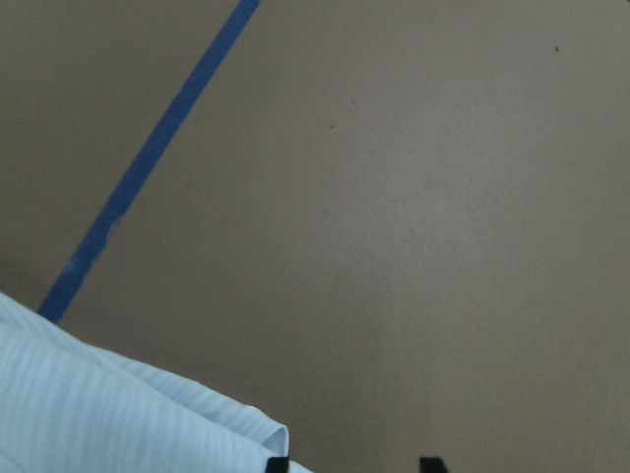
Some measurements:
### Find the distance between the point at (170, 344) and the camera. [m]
0.193 m

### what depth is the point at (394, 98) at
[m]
0.260 m

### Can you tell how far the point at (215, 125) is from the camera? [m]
0.228 m

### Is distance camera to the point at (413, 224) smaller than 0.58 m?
yes

